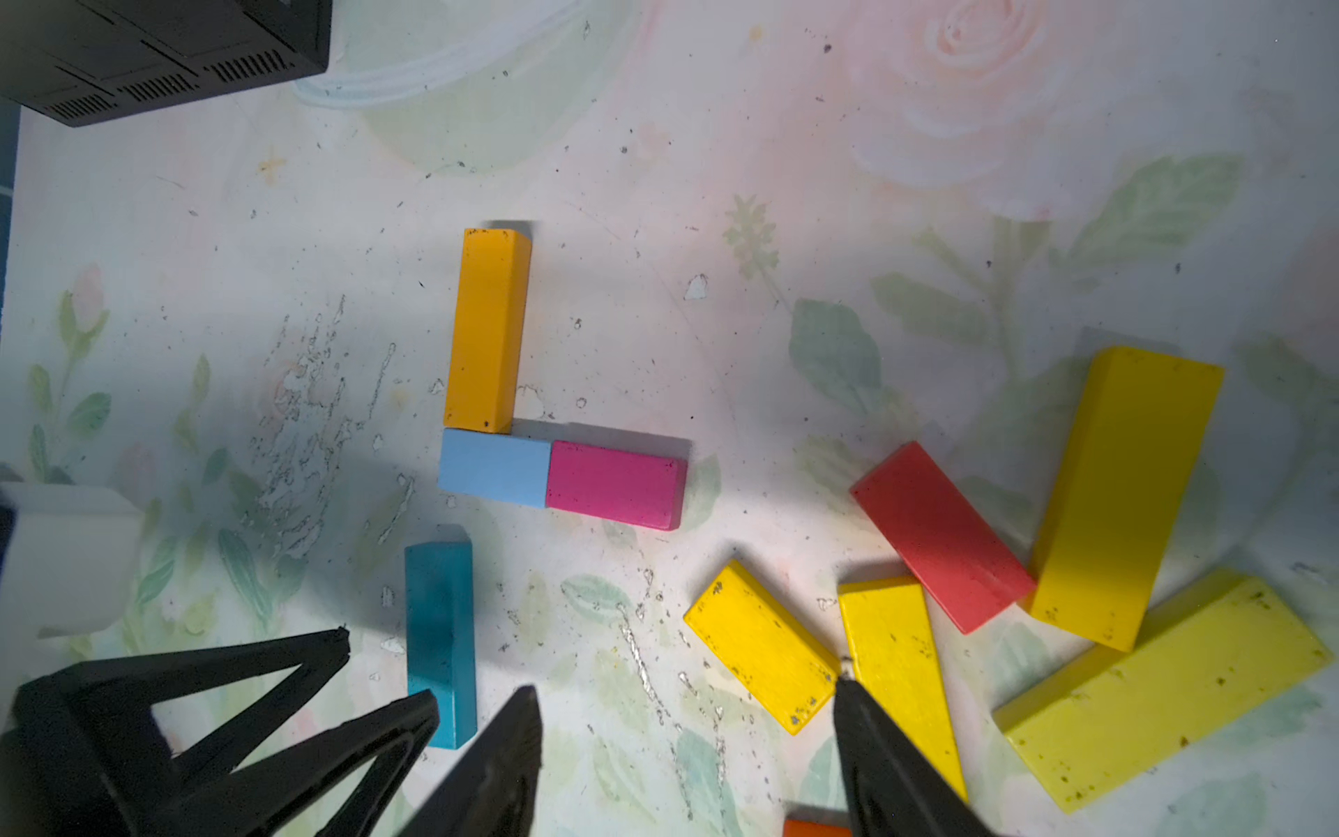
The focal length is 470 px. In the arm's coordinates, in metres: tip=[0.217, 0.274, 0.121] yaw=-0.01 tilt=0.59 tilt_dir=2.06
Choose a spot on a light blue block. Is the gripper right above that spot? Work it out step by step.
Light blue block: at (495, 466)
Where the gripper would land: (750, 575)
Offset right in the image: about -0.118 m
Offset up in the image: about 0.040 m
Image right, in the arm's axes = (cos(yaw), sin(yaw)) = (cos(-0.01), sin(-0.01)) = (1.000, -0.010)
Image up, in the arm's axes = (-sin(yaw), cos(yaw)) = (0.010, 1.000)
Move = offset right * image right + offset up * image up = -0.118 * (1.000, -0.010) + 0.040 * (0.010, 1.000) = (-0.118, 0.041) m
Target = tip + move = (0.217, 0.274) + (-0.118, 0.041) = (0.099, 0.315) m
Length of the move = sqrt((-0.118)^2 + 0.041^2) = 0.125 m
Lined up (within 0.02 m)? 0.125 >= 0.02, so no
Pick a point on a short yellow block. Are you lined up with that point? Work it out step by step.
Short yellow block: at (764, 646)
Where the gripper would land: (750, 575)
Offset right in the image: about 0.006 m
Offset up in the image: about -0.025 m
Image right, in the arm's axes = (cos(yaw), sin(yaw)) = (cos(-0.01), sin(-0.01)) = (1.000, -0.010)
Image up, in the arm's axes = (-sin(yaw), cos(yaw)) = (0.010, 1.000)
Move = offset right * image right + offset up * image up = 0.006 * (1.000, -0.010) + (-0.025) * (0.010, 1.000) = (0.006, -0.025) m
Target = tip + move = (0.217, 0.274) + (0.006, -0.025) = (0.223, 0.249) m
Length of the move = sqrt(0.006^2 + (-0.025)^2) = 0.026 m
Lined up (within 0.02 m)? 0.026 >= 0.02, so no
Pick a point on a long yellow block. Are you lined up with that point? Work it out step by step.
Long yellow block: at (1224, 649)
Where the gripper would land: (750, 575)
Offset right in the image: about 0.147 m
Offset up in the image: about -0.010 m
Image right, in the arm's axes = (cos(yaw), sin(yaw)) = (cos(-0.01), sin(-0.01)) = (1.000, -0.010)
Image up, in the arm's axes = (-sin(yaw), cos(yaw)) = (0.010, 1.000)
Move = offset right * image right + offset up * image up = 0.147 * (1.000, -0.010) + (-0.010) * (0.010, 1.000) = (0.147, -0.011) m
Target = tip + move = (0.217, 0.274) + (0.147, -0.011) = (0.364, 0.263) m
Length of the move = sqrt(0.147^2 + (-0.011)^2) = 0.147 m
Lined up (within 0.02 m)? 0.147 >= 0.02, so no
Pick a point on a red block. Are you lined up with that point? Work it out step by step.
Red block: at (964, 565)
Where the gripper would land: (750, 575)
Offset right in the image: about 0.076 m
Offset up in the image: about 0.010 m
Image right, in the arm's axes = (cos(yaw), sin(yaw)) = (cos(-0.01), sin(-0.01)) = (1.000, -0.010)
Image up, in the arm's axes = (-sin(yaw), cos(yaw)) = (0.010, 1.000)
Move = offset right * image right + offset up * image up = 0.076 * (1.000, -0.010) + 0.010 * (0.010, 1.000) = (0.076, 0.009) m
Target = tip + move = (0.217, 0.274) + (0.076, 0.009) = (0.293, 0.283) m
Length of the move = sqrt(0.076^2 + 0.009^2) = 0.077 m
Lined up (within 0.02 m)? 0.077 >= 0.02, so no
